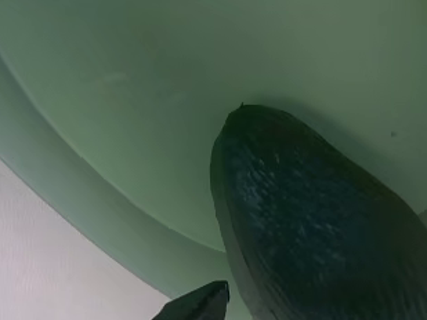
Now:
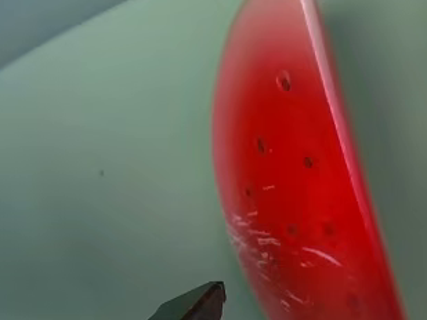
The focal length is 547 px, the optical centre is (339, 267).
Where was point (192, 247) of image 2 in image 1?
out of view
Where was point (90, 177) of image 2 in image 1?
out of view
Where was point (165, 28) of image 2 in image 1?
out of view
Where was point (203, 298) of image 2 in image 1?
on the gripper
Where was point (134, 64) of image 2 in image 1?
out of view
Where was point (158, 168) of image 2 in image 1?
out of view
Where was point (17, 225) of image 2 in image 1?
out of view
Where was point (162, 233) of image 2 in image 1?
out of view
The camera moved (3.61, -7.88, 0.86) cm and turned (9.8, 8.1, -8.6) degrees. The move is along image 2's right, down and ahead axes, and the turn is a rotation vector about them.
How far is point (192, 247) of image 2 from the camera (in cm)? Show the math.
Same point in image 1: out of view, so can't triangulate
Depth ≈ 16.8 cm
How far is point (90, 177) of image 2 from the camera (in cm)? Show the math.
Same point in image 1: out of view, so can't triangulate
Depth ≈ 15.3 cm
